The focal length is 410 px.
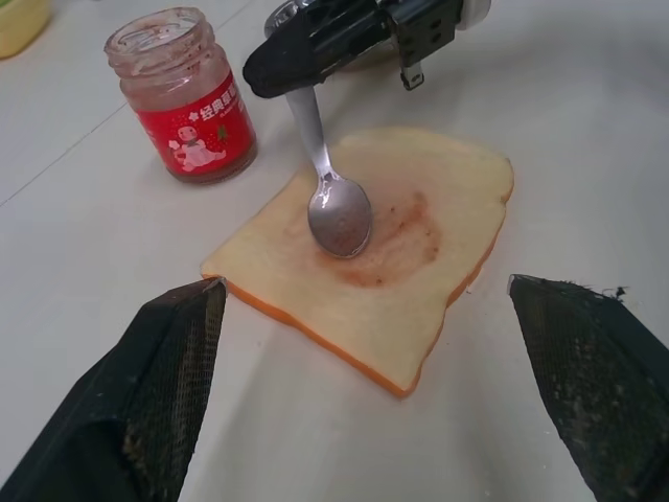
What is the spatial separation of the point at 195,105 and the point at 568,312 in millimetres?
200

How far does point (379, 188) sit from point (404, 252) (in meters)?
0.044

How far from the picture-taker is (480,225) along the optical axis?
190 millimetres

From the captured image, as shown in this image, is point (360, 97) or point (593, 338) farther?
point (360, 97)

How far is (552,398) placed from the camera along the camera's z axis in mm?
83

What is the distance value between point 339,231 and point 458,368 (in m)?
0.077

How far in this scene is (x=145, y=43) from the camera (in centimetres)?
20.2

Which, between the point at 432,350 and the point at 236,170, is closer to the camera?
the point at 432,350

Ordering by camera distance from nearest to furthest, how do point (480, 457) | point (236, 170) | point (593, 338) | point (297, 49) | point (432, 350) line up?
point (593, 338)
point (480, 457)
point (432, 350)
point (297, 49)
point (236, 170)

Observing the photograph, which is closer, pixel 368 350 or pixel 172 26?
pixel 368 350

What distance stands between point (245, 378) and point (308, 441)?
1.50 inches

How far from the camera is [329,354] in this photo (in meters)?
0.168

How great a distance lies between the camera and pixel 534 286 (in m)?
0.092

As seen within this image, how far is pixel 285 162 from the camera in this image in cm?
25.7

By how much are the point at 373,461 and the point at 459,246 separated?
3.79 inches

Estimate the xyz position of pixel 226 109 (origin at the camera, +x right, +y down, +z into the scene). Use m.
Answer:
(-0.060, -0.080, 0.225)

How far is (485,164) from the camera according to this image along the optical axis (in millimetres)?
210

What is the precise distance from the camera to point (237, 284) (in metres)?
0.188

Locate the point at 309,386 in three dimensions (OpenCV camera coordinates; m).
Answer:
(-0.010, 0.052, 0.162)

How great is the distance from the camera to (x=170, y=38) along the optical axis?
200 millimetres

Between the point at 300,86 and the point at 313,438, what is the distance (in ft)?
0.534

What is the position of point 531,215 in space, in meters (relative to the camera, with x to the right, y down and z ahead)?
(0.095, -0.019, 0.199)

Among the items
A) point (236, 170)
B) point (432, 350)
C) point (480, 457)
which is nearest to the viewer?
point (480, 457)
